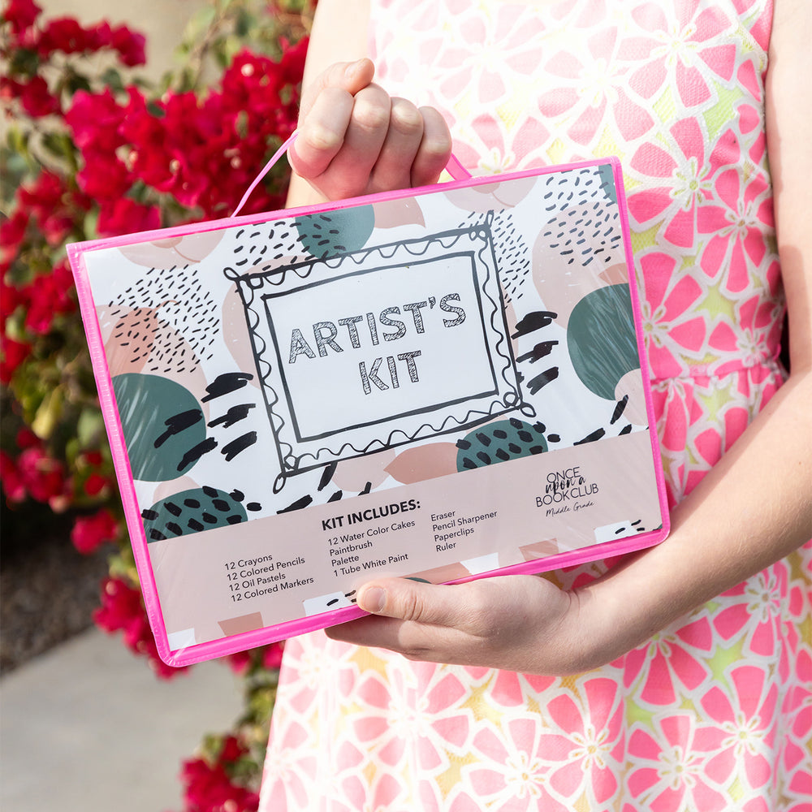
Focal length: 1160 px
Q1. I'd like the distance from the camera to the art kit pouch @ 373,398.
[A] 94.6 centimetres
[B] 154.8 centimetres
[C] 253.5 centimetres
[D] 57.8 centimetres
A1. D

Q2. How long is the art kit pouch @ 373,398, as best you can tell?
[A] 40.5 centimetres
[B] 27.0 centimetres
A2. B

